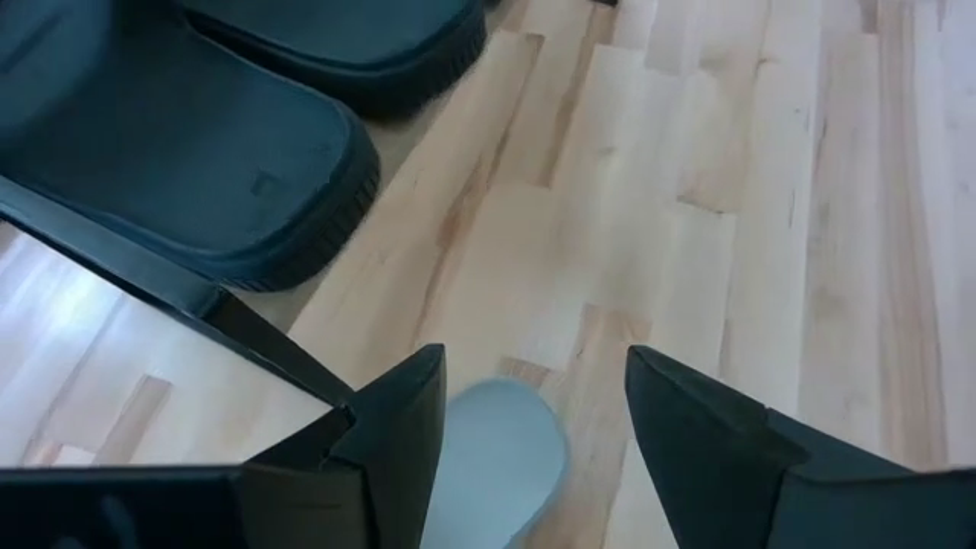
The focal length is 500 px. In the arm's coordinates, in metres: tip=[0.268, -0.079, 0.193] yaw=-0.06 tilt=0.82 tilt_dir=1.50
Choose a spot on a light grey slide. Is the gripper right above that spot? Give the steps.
Light grey slide: pixel (488, 456)
Where the gripper would land: (509, 461)
Gap right in the image ≈ -0.011 m
Gap up in the image ≈ 0.003 m
Image right, in the arm's axes = (cos(yaw), sin(yaw)) = (cos(-0.06), sin(-0.06)) = (0.998, -0.060)
Image up, in the arm's axes = (-sin(yaw), cos(yaw)) = (0.060, 0.998)
Move = gap right · image right + gap up · image up = -0.011 · (0.998, -0.060) + 0.003 · (0.060, 0.998) = (-0.011, 0.004) m
New position = tip + move = (0.268, -0.079) + (-0.011, 0.004) = (0.257, -0.075) m
Length of the move = √((-0.011)² + 0.004²) = 0.012 m
Lined up (within 0.02 m)? 0.012 < 0.02, so yes
